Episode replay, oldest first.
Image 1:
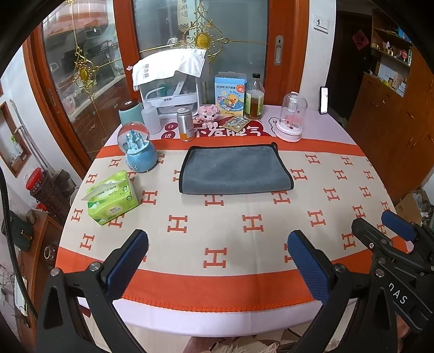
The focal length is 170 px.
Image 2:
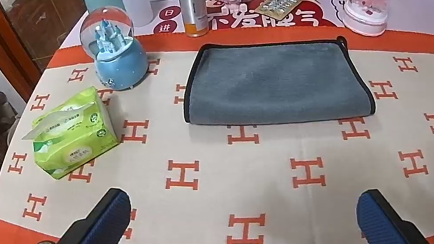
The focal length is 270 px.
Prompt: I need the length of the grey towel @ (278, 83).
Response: ~29.4 cm

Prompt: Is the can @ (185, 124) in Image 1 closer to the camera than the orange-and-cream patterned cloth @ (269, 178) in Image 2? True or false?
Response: false

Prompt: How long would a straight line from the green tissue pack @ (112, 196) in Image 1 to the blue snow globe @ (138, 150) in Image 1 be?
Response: ~15.3 cm

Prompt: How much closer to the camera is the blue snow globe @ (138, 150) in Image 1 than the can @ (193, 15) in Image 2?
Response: 7.8 cm

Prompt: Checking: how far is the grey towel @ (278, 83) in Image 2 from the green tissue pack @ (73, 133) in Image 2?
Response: ~33.2 cm

